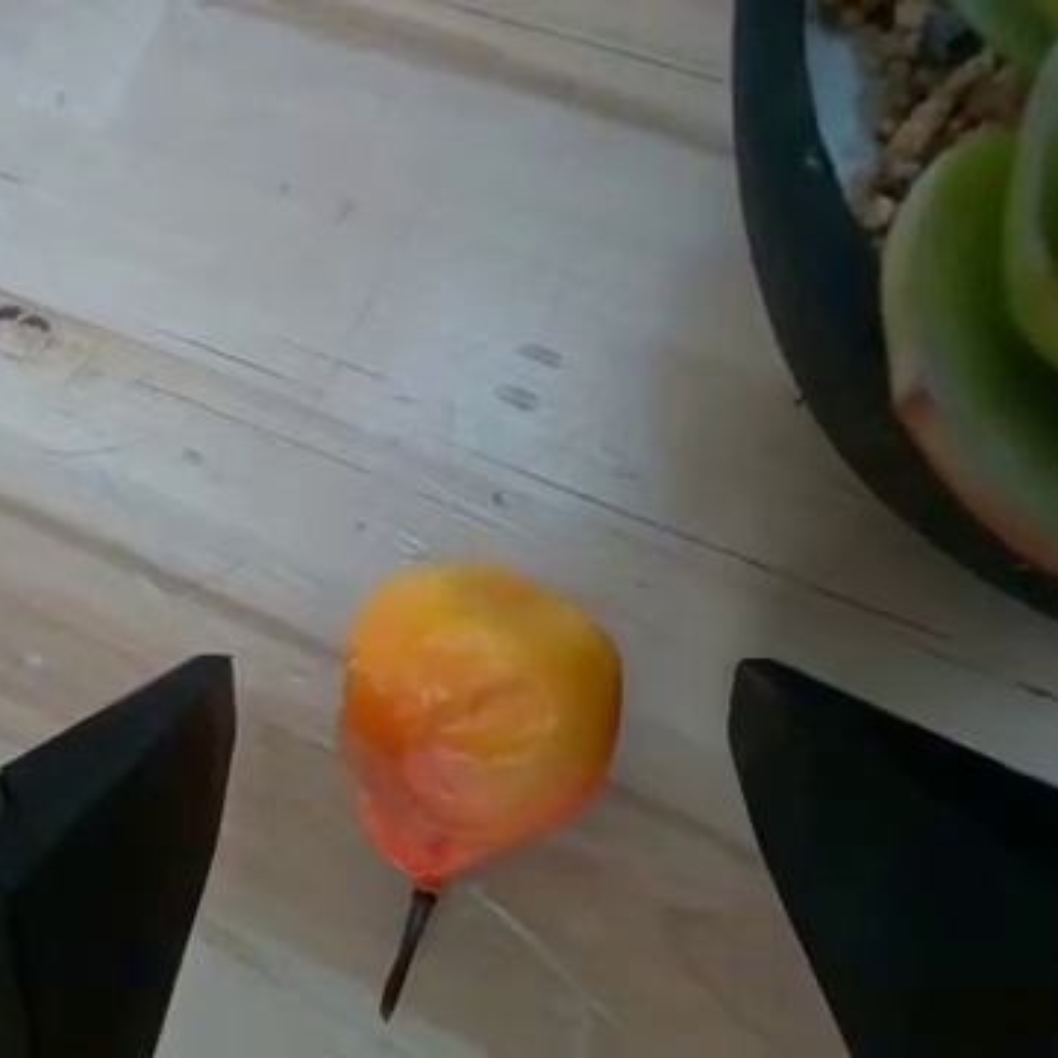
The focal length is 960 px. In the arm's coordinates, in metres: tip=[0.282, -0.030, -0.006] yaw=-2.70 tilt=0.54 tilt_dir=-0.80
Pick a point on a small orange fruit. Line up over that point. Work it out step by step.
Small orange fruit: at (477, 721)
Spot straight below the gripper: (491, 696)
Offset right in the picture ≈ 0.000 m
Offset up in the picture ≈ -0.002 m
Picture right, in the arm's axes = (cos(yaw), sin(yaw)) = (cos(-2.70), sin(-2.70)) = (-0.904, -0.427)
Picture up, in the arm's axes = (-sin(yaw), cos(yaw)) = (0.427, -0.904)
Move = offset right × picture right + offset up × picture up = 0.000 × (-0.904, -0.427) + (-0.002) × (0.427, -0.904) = (-0.001, 0.002) m
New position = tip + move = (0.282, -0.030) + (-0.001, 0.002) = (0.281, -0.028) m
Distance to move = √((-0.001)² + 0.002²) = 0.002 m
Lined up to begin with (within 0.02 m)? 0.002 < 0.02, so yes
